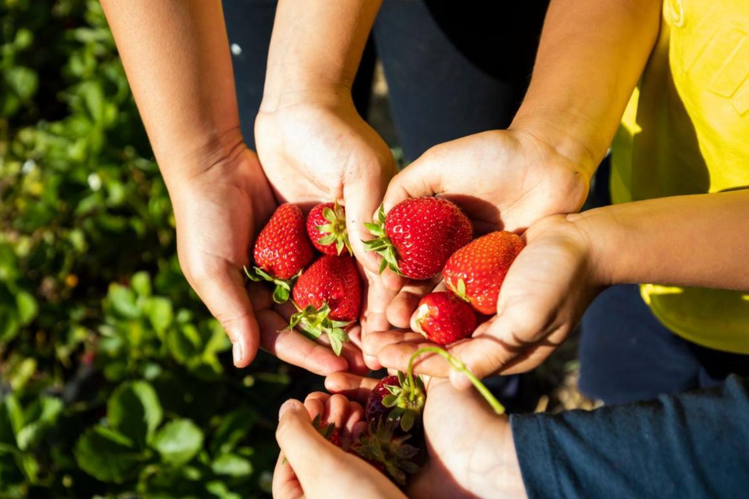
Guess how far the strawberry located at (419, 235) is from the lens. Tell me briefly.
18.9 in, roughly.
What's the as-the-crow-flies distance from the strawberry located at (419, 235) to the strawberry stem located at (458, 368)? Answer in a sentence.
They're about 3.0 in apart.
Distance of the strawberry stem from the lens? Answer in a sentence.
It's about 17.1 in away.
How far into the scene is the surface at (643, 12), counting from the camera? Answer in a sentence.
The camera is 19.2 in from the surface at (643, 12).
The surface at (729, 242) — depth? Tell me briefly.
About 17.3 in from the camera.
